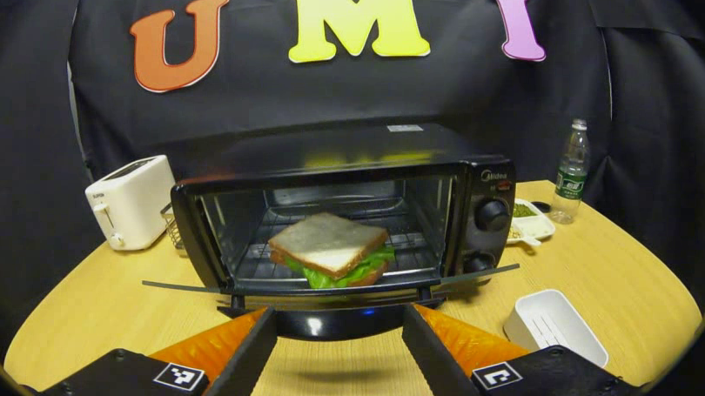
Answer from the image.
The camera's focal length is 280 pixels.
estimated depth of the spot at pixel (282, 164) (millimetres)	245
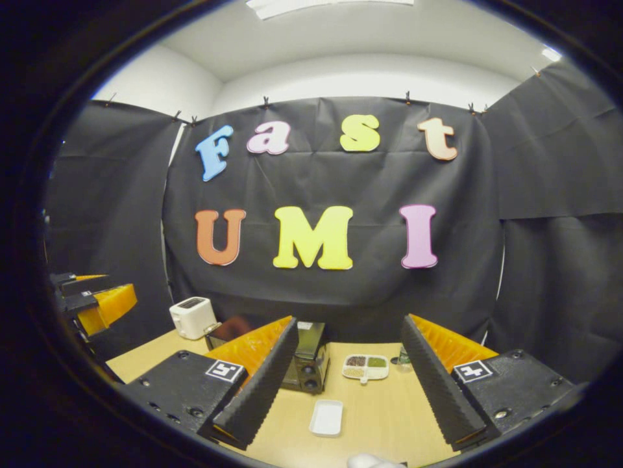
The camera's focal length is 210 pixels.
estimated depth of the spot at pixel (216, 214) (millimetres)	986
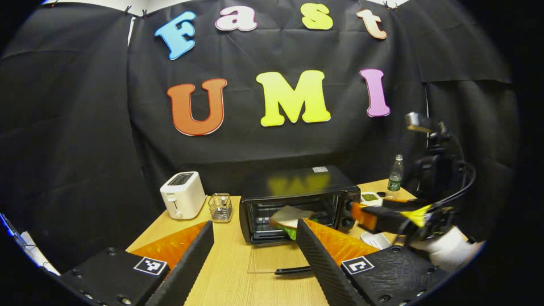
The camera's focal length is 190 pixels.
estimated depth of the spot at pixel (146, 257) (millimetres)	70
